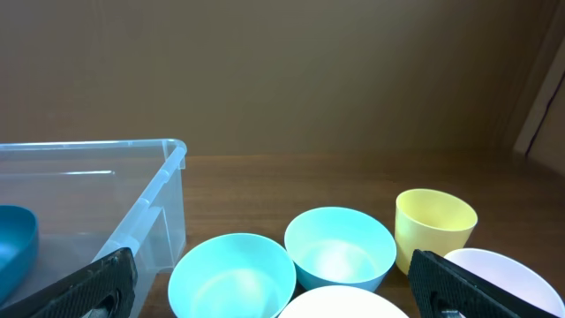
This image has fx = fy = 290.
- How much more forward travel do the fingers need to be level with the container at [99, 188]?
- The container at [99, 188] is 0.24 meters ahead.
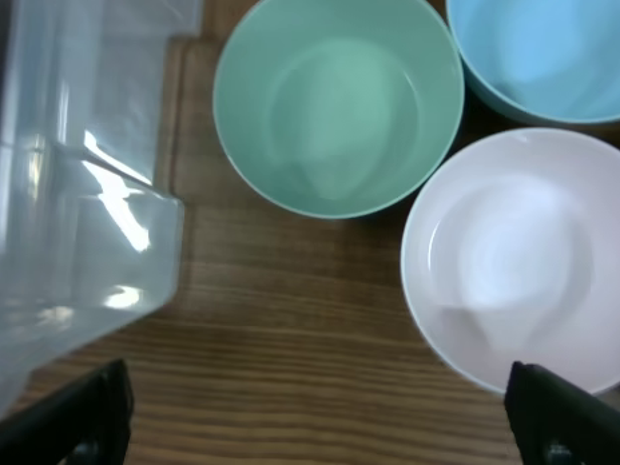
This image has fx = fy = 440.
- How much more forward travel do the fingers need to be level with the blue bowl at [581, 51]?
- The blue bowl at [581, 51] is 0.18 meters ahead.
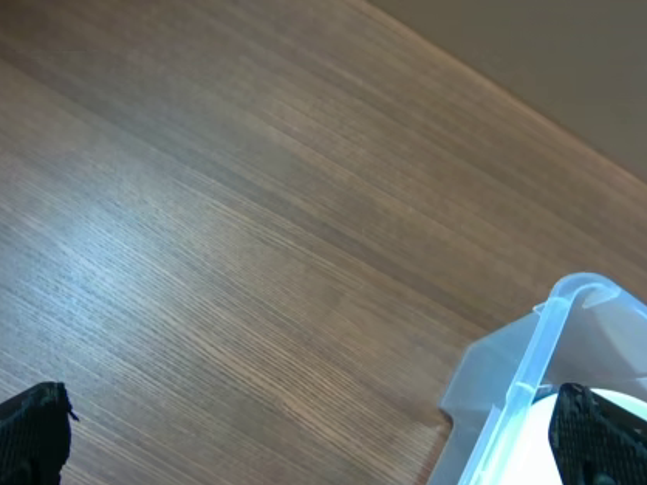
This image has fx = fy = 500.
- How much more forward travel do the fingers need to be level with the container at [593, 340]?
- The container at [593, 340] is 0.19 meters ahead.
